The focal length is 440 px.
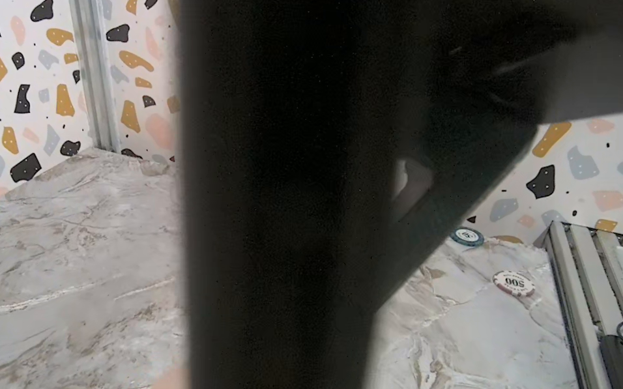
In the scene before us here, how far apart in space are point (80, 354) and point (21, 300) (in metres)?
0.11

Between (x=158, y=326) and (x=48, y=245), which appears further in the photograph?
(x=48, y=245)

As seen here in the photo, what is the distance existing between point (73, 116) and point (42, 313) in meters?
0.43

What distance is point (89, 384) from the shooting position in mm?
326

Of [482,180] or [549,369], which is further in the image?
[549,369]

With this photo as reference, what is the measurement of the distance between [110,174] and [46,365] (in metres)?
0.37

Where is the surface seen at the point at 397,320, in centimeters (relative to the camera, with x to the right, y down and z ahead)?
(8.2, 12.1, 44.8)

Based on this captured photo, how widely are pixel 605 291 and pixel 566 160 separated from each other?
6.77 inches

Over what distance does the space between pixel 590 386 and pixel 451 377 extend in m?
0.12

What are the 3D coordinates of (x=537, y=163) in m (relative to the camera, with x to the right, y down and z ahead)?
(0.287, -0.032, 0.646)

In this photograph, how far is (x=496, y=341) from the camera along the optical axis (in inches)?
17.43

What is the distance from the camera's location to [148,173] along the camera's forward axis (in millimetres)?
666

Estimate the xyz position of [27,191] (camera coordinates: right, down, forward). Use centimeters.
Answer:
(-41.6, -0.6, 57.9)

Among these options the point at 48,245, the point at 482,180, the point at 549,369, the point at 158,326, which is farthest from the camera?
the point at 48,245

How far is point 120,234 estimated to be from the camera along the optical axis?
20.25 inches

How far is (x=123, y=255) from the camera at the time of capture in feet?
1.58

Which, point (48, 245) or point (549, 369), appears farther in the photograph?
point (48, 245)

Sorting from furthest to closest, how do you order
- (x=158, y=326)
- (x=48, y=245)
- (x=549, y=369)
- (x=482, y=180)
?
1. (x=48, y=245)
2. (x=549, y=369)
3. (x=158, y=326)
4. (x=482, y=180)

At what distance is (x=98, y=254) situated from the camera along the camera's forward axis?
47.5 centimetres

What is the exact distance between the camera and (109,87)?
2.469 feet

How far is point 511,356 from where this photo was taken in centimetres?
42.7

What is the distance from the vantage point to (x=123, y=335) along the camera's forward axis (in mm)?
375

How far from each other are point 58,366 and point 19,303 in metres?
0.10
